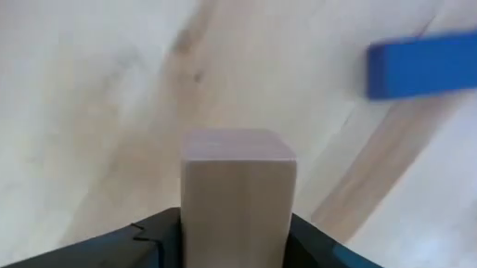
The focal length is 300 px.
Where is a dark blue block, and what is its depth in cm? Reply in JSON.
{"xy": [434, 64], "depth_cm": 12.4}
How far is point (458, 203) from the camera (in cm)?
15.7
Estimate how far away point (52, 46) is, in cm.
12.9
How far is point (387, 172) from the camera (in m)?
0.151
